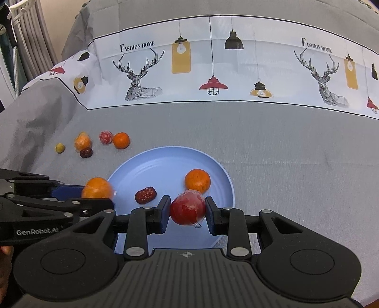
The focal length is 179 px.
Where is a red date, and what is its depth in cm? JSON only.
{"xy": [145, 194], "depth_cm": 25.5}
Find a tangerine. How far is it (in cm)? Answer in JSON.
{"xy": [197, 180], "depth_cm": 25.1}
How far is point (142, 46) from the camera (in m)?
0.51
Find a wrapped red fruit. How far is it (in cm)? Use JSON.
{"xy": [188, 208], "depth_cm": 12.8}
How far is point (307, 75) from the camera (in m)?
0.42
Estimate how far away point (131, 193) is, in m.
0.28
